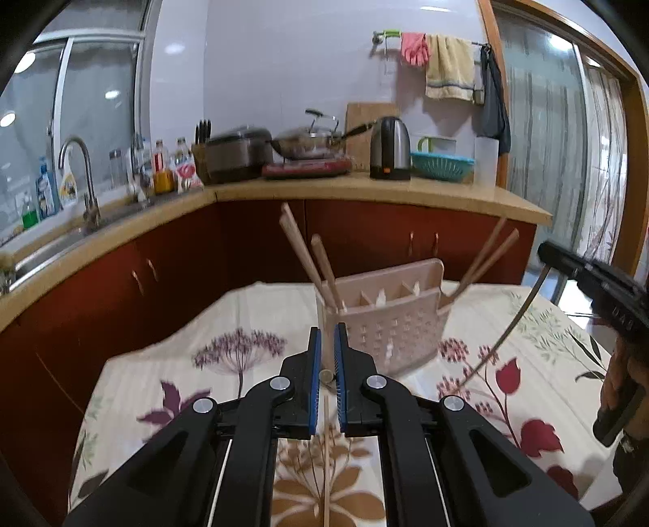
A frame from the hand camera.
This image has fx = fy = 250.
How far do you reckon the pink utensil basket @ x=396, y=320 is from the floral tablecloth @ x=507, y=405?
Options: 0.231 metres | 0.109 metres
0.231 metres
How far do you reckon pixel x=471, y=168 is from pixel x=266, y=153?
Options: 0.857 metres | 1.352 metres
0.857 metres
How far do you reckon pixel x=130, y=264 is from pixel x=441, y=379?
Options: 1.082 metres | 1.565 metres | 0.748 metres
0.748 metres
